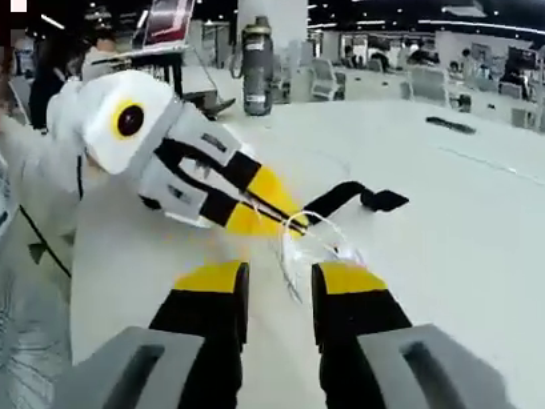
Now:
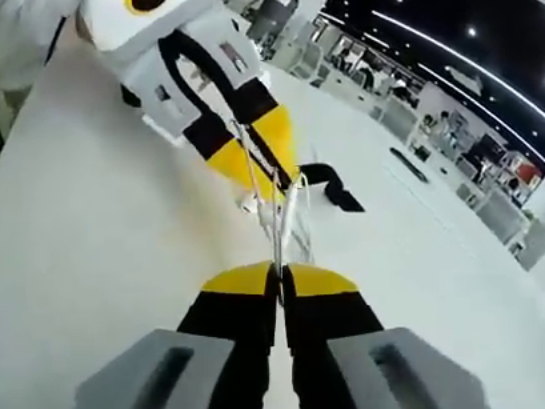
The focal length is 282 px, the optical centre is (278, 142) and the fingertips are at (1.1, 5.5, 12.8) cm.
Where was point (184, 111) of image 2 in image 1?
[194, 197]
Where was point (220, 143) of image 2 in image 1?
[229, 211]
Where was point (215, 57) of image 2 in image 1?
[200, 148]
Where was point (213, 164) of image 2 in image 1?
[232, 229]
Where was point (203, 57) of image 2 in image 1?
[192, 151]
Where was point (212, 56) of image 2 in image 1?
[198, 148]
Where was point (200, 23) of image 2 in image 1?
[180, 125]
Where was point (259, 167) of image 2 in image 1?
[271, 219]
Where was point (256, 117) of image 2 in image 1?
[249, 181]
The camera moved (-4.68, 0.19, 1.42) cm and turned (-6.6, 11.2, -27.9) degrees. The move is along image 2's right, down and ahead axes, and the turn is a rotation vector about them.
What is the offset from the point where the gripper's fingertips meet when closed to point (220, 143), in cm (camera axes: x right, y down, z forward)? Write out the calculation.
In image 1: (229, 211)
Lens distortion: small
Corrected for the turn = (229, 211) rotated by (6.6, -11.2, 27.9) degrees = (152, 136)
Shift in x = 152 − 220 = -68 px
Pixels from centre = 152 − 278 = -126 px
Depth = (focal length × move right − pixels from centre × move ahead) ÷ shift = (282 × (-4.68) − (-126) × 1.42) ÷ (-68) = (-1319.76 − (-178.92)) ÷ (-68) = -1140.84 ÷ (-68) = 16.8 cm
Right of the camera = (x − centre x) × depth ÷ focal length = (220 − 278) × 16.8 ÷ 282 = -3.5 cm
Down from the camera = (y − centre y) × depth ÷ focal length = (143 − 142) × 16.8 ÷ 282 = 0.1 cm
Offset = (right, down, depth) − fingertips = (-3.5, 0.1, 16.8) − (1.1, 5.5, 12.8) = (-4.6, -5.4, 4.0) cm
Would the fingertips close on that exact spot? no
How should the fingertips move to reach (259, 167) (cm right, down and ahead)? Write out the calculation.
In image 1: (271, 219)
Lens distortion: small
Corrected for the turn = (271, 219) rotated by (6.6, -11.2, 27.9) degrees = (189, 163)
Shift in x = 189 − 259 = -70 px
Pixels from centre = 189 − 278 = -89 px
Depth = (focal length × move right − pixels from centre × move ahead) ÷ shift = (282 × (-4.68) − (-89) × 1.42) ÷ (-70) = (-1319.76 − (-126.38)) ÷ (-70) = -1193.38 ÷ (-70) = 17.0 cm
Right of the camera = (x − centre x) × depth ÷ focal length = (259 − 278) × 17.0 ÷ 282 = -1.1 cm
Down from the camera = (y − centre y) × depth ÷ focal length = (167 − 142) × 17.0 ÷ 282 = 1.5 cm
Offset = (right, down, depth) − fingertips = (-1.1, 1.5, 17.0) − (1.1, 5.5, 12.8) = (-2.2, -4.0, 4.2) cm
Would the fingertips close on that exact spot? no
